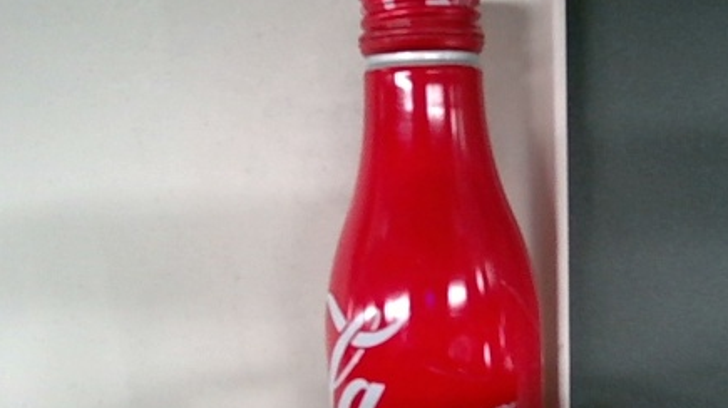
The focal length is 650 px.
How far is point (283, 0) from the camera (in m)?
0.178
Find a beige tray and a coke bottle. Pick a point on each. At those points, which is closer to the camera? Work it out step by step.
Beige tray: pixel (133, 149), depth ≈ 18.4 cm
Coke bottle: pixel (442, 350), depth ≈ 14.3 cm
Depths: 14.3 < 18.4
Closer: coke bottle
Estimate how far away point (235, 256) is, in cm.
18.7
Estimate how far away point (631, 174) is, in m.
0.183
